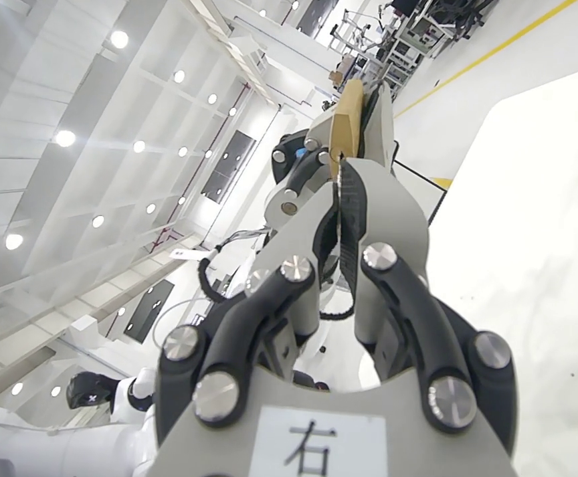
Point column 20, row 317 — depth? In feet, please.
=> Maybe 16.2 ft.
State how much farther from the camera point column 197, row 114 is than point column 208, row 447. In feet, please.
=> Roughly 19.7 ft farther from the camera.
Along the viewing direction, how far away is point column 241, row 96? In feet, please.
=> It's about 21.4 ft away.
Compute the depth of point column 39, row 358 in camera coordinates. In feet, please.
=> I'd say 16.2 ft.
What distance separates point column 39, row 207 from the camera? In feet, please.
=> Close to 14.2 ft.
